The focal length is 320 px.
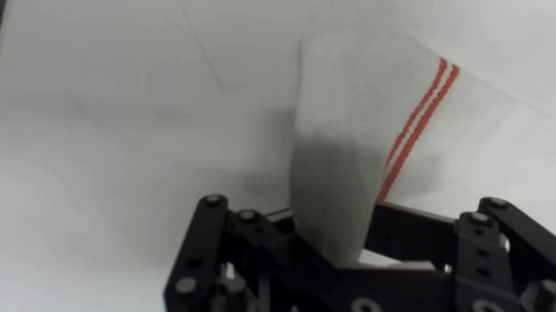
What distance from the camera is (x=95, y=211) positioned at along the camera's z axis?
0.183 m

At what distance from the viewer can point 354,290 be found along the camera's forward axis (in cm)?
7.7

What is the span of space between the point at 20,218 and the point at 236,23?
160 millimetres

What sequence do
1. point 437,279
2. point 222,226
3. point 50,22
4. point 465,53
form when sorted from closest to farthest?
point 437,279
point 222,226
point 50,22
point 465,53

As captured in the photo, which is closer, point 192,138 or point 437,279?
point 437,279

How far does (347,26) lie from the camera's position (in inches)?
6.55

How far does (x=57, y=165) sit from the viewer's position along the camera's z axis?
0.169 metres

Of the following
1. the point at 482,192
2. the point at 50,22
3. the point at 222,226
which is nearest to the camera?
the point at 222,226

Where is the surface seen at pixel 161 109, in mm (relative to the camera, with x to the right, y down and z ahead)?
(-62, -25, 167)

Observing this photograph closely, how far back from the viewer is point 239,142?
182 mm

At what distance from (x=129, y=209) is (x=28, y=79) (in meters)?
0.083

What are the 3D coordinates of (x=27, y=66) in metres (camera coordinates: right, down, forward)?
(-0.118, -0.042, 0.149)

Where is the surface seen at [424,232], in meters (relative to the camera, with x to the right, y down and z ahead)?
(0.058, 0.031, 0.129)

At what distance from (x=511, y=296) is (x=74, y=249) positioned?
0.212m

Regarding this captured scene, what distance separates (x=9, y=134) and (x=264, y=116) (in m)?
0.128

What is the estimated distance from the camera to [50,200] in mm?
176

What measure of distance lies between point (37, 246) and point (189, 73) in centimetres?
13.6

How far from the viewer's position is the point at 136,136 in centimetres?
17.1

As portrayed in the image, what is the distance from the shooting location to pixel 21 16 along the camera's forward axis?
142 millimetres

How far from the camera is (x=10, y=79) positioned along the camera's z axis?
0.492ft

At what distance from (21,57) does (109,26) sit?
0.043 metres

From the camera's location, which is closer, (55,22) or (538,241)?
(538,241)

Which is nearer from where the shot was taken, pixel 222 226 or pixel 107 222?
pixel 222 226
